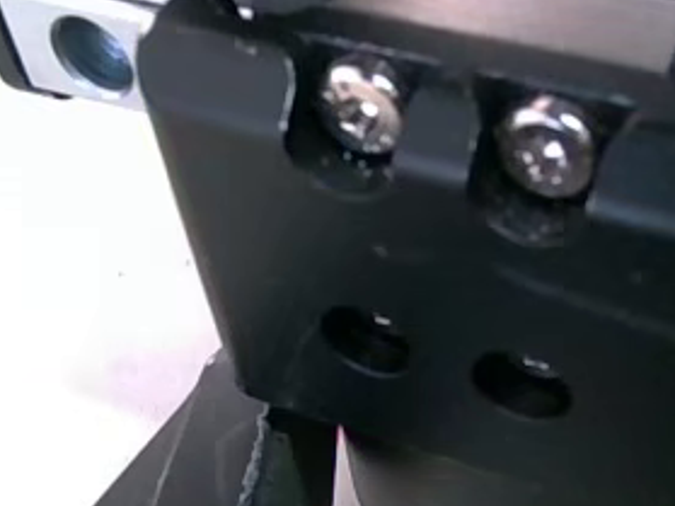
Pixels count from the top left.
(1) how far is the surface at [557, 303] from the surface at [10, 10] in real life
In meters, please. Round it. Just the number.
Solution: 0.04
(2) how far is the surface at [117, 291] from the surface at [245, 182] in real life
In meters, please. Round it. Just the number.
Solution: 0.08
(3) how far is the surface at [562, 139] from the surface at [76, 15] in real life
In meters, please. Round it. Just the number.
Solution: 0.04
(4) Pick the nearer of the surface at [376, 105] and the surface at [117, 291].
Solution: surface at [376, 105]
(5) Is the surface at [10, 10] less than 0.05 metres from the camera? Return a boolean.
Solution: False
